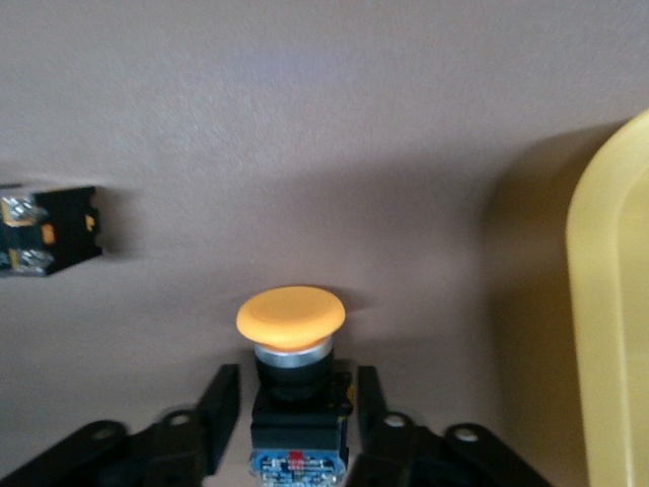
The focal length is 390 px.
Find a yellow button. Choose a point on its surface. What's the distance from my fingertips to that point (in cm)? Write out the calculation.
Where the fingertips would meet: at (301, 388), depth ≈ 16.4 cm
Yellow button: at (291, 319), depth ≈ 13.6 cm
Forward = object depth − fingertip depth = 13.6 − 16.4 = -2.8 cm
Right of the fingertips ≈ -0.2 cm
Down from the fingertips ≈ -3.4 cm
Straight-line distance = √(forward² + right² + down²) = √((-2.8)² + (-0.2)² + (-3.4)²) = 4.4 cm
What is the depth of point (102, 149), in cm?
15.3
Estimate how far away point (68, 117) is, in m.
0.15
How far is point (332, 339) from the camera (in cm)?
14.7
